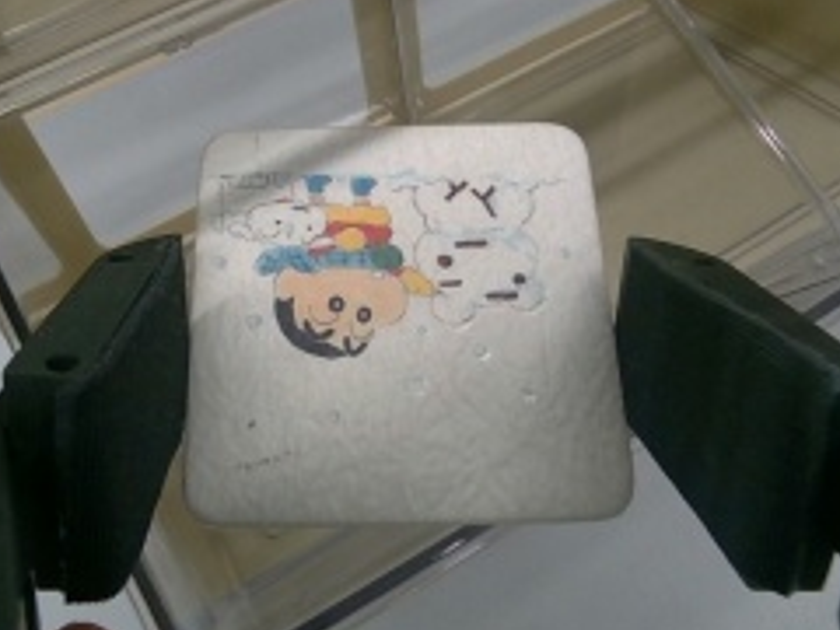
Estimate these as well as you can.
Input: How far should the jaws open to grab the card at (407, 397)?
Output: From the image, the width of the card at (407, 397) is estimated at 0.051m.
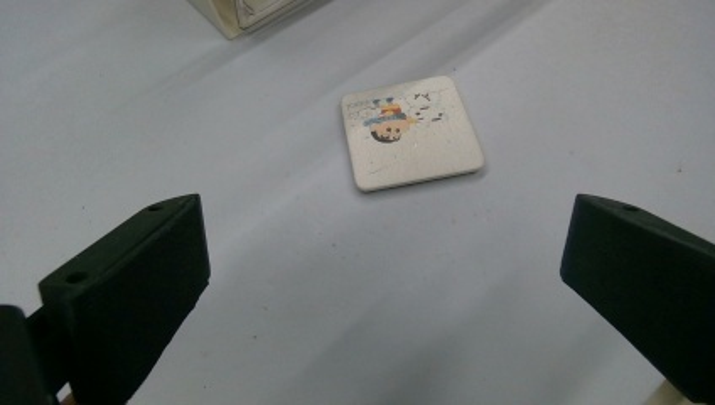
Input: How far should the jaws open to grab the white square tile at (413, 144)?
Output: From the image, the width of the white square tile at (413, 144) is estimated at 0.058m.
